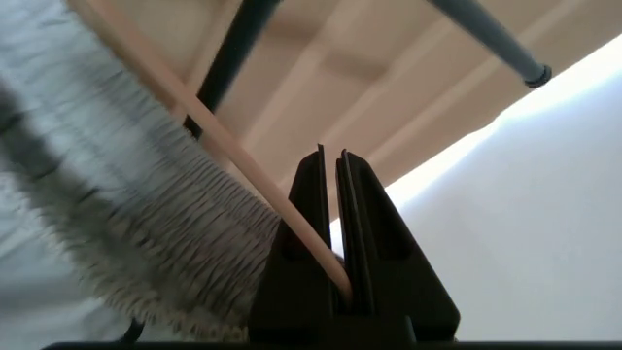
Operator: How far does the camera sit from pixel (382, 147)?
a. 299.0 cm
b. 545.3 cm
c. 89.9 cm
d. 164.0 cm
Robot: c. 89.9 cm
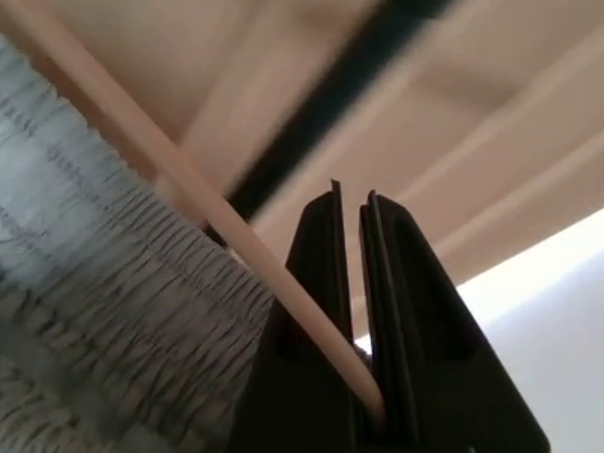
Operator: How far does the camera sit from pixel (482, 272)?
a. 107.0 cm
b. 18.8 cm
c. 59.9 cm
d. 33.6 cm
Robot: a. 107.0 cm
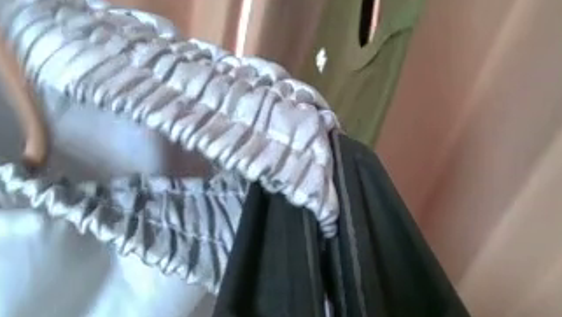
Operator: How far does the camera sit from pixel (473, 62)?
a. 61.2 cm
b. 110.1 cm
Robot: a. 61.2 cm
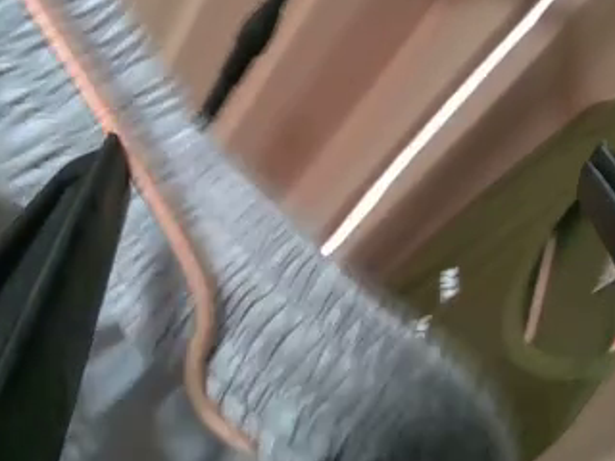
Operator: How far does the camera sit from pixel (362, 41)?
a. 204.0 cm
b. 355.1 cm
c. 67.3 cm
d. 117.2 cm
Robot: c. 67.3 cm
